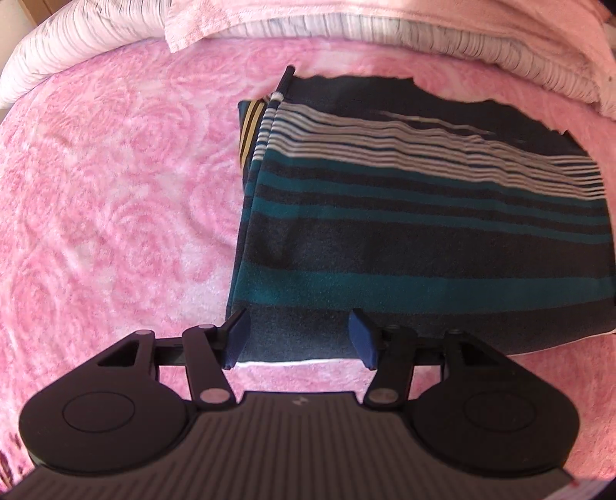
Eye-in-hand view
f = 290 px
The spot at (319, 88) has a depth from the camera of 11.2 inches.
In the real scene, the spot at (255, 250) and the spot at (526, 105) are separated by 18.1 inches, point to point.
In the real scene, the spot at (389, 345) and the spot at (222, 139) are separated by 11.0 inches, point to point.
